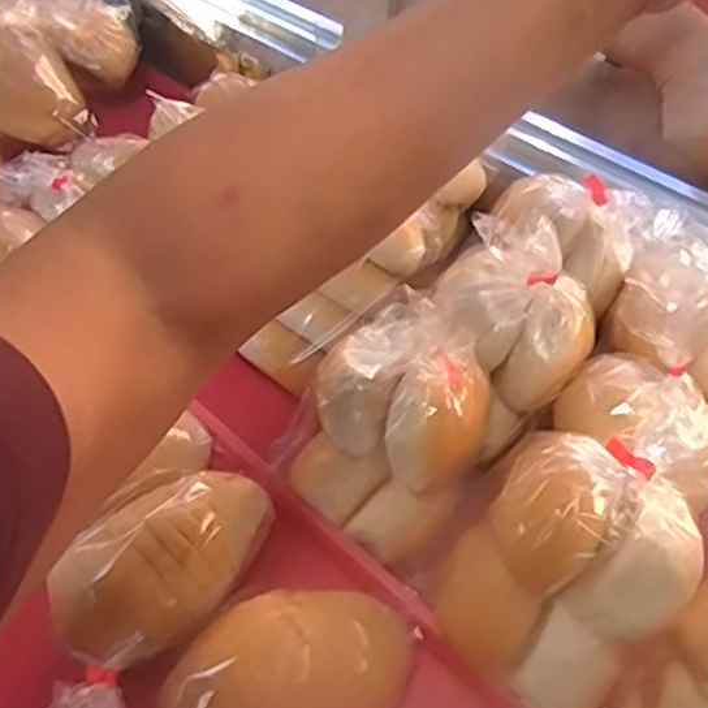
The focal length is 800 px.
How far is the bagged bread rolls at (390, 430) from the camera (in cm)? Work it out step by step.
Edge pixels: (467, 331), (322, 514)
Physical size: about 14.4 cm
Size in pixels = sqrt((467 - 322)^2 + (514 - 331)^2) = 233 px
Depth = focal length * physical size / size in pixels = 800 * 14.4 / 233 = 49.4 cm
